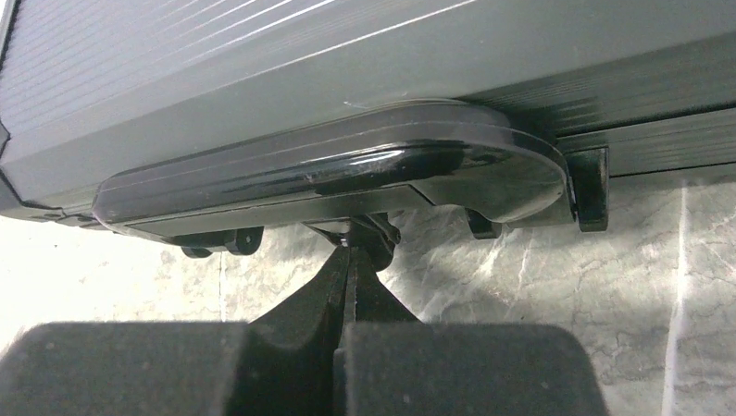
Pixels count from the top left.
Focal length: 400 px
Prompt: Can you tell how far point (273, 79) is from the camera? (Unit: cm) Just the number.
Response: 8.7

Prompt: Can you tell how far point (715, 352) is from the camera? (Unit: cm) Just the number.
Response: 11.6

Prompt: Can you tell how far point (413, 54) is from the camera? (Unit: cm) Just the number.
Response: 7.3

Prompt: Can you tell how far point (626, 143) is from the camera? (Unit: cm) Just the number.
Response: 9.2

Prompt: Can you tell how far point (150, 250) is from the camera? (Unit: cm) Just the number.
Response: 25.6

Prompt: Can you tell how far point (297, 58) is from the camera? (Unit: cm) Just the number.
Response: 8.3

